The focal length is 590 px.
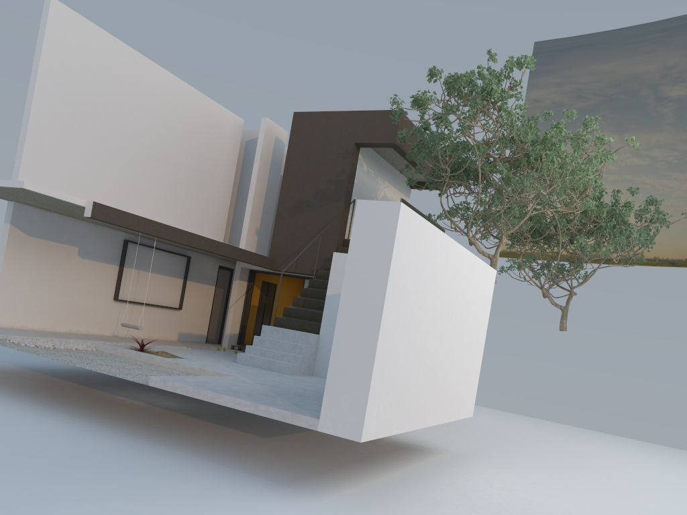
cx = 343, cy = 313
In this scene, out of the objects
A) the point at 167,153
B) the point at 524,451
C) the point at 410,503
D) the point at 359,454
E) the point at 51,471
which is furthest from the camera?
the point at 167,153

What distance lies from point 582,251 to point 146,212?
11229 mm

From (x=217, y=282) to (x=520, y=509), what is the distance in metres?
10.4

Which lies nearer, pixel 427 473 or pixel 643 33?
pixel 427 473

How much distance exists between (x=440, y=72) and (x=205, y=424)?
7.02 m

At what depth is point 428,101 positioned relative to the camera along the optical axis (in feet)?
30.4

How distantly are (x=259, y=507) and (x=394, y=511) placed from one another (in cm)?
138

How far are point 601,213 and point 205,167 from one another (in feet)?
32.4

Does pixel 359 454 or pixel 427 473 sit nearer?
pixel 427 473

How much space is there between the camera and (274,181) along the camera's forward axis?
50.2 ft

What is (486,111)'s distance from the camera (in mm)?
9695

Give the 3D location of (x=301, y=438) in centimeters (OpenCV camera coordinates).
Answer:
(-61, 182, 865)

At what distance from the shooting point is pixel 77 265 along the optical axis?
11450 mm

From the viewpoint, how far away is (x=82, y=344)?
992cm

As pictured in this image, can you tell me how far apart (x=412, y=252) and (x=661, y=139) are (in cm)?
1855

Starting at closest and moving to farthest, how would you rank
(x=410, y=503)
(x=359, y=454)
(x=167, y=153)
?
1. (x=410, y=503)
2. (x=359, y=454)
3. (x=167, y=153)

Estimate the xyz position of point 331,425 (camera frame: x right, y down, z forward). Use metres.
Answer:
(-0.12, 1.11, 5.86)

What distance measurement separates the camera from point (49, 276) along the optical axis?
35.9 feet

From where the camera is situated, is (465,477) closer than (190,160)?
Yes

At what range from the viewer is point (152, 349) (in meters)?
10.4

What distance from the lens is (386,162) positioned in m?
14.7

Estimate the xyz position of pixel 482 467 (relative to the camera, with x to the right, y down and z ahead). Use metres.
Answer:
(2.05, 2.28, 8.78)

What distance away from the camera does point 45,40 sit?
10.3 meters
